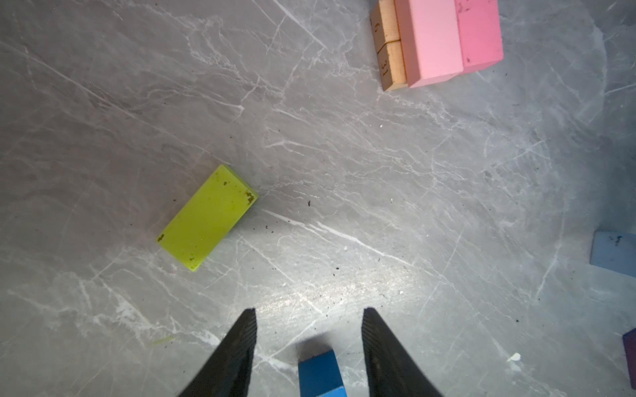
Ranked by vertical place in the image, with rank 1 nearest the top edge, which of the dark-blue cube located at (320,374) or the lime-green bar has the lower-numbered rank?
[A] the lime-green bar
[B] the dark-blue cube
[A] the lime-green bar
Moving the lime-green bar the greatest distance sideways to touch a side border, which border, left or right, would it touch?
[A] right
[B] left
[A] right
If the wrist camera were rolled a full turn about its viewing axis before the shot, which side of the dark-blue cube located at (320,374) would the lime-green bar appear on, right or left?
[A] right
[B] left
[B] left
